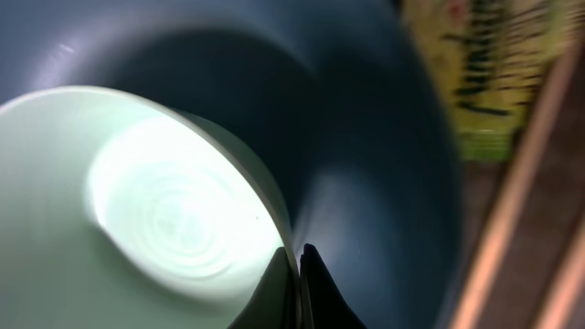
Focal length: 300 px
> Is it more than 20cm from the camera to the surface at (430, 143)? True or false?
False
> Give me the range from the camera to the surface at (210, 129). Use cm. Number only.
12.4
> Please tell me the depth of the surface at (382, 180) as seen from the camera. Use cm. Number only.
12.3
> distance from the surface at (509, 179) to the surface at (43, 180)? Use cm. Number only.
18.9
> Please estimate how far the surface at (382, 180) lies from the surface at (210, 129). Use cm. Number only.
7.4
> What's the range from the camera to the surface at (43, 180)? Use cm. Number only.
12.0
